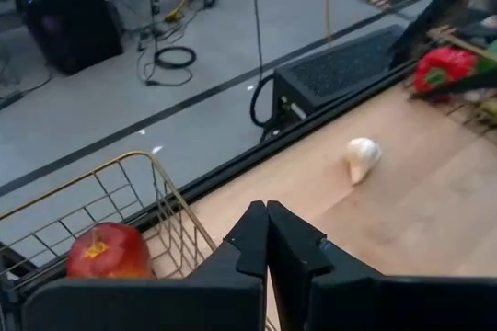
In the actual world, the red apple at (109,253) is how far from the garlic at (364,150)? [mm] Straight line: 344mm.
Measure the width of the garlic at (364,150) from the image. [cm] 4cm wide.
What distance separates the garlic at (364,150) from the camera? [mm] 417mm or so.
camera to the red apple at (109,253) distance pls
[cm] The depth is 28cm.
